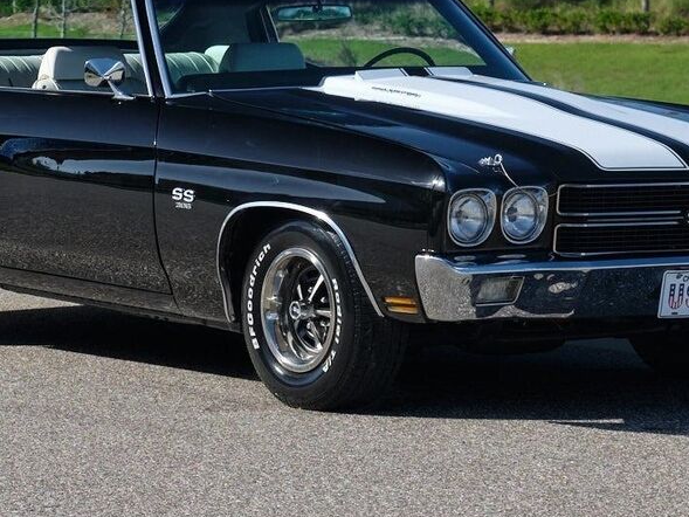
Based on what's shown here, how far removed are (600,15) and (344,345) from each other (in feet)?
168

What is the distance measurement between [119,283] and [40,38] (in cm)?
127

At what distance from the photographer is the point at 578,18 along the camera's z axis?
193ft

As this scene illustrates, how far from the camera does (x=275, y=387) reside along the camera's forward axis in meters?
8.04

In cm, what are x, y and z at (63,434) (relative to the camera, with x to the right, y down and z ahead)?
(-91, 57, 766)

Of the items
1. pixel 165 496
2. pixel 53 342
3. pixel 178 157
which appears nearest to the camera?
pixel 165 496

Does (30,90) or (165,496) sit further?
(30,90)

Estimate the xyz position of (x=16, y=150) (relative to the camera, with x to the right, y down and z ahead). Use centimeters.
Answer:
(-123, -41, 883)

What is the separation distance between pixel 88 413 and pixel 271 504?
5.28 ft

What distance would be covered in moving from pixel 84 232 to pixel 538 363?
1.89 m

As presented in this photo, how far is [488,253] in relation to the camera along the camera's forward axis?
750cm

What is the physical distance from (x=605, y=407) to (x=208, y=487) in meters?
1.93

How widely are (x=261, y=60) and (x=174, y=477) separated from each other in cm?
225

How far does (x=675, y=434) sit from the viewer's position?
25.3ft

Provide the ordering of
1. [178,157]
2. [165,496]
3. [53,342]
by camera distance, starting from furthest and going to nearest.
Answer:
[53,342] > [178,157] > [165,496]

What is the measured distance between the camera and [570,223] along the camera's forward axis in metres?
7.59

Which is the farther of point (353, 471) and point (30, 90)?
point (30, 90)

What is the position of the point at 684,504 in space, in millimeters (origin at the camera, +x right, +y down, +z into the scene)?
(945, 683, 6632)

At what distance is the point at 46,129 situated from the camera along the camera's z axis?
8765mm

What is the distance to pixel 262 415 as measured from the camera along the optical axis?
315 inches

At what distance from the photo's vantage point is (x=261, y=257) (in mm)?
8017

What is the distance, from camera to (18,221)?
8.83 metres

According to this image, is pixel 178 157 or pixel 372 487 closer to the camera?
pixel 372 487
